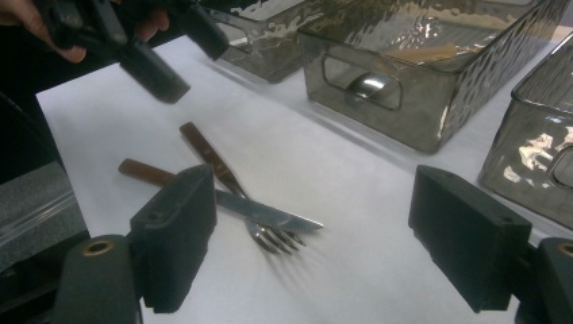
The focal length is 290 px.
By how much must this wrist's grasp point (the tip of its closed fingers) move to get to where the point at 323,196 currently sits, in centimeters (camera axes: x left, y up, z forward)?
(-2.1, -2.0, 11.9)

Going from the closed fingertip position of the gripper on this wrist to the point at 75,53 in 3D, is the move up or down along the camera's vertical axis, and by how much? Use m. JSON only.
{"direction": "up", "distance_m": 0.072}

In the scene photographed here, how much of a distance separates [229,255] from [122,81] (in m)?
0.35

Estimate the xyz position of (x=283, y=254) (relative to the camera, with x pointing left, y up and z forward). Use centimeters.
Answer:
(0.2, -6.3, 20.2)

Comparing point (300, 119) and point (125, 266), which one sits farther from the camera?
point (300, 119)

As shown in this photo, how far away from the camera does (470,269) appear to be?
2.86 inches

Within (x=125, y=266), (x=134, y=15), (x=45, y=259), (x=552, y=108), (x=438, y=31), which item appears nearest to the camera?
(x=125, y=266)

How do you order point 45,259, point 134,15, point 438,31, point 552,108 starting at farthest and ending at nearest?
point 438,31 > point 45,259 > point 134,15 > point 552,108

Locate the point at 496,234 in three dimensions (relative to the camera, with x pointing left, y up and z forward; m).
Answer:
(-0.047, -0.016, 0.065)

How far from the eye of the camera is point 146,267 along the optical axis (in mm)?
67

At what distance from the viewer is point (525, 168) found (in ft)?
0.59

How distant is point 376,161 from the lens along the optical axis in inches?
9.78

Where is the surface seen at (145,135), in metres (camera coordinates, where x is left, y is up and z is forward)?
(0.156, 0.030, 0.325)

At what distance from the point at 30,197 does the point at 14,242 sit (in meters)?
0.23

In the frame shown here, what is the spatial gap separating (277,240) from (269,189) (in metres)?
0.05

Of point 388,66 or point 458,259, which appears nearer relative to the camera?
point 458,259

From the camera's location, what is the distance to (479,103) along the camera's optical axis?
0.26 metres

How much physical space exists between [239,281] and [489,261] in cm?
15.7

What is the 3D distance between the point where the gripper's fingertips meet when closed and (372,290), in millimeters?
105

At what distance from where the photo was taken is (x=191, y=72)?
41.8cm

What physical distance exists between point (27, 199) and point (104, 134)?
1283mm

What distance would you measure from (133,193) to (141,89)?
19.8cm

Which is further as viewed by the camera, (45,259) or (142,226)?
(45,259)

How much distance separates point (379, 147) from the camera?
0.852 ft

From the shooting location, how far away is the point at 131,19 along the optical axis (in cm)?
22.0

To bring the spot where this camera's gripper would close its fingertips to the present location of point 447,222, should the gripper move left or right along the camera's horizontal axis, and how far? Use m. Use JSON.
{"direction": "right", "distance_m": 0.036}

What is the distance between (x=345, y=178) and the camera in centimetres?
24.0
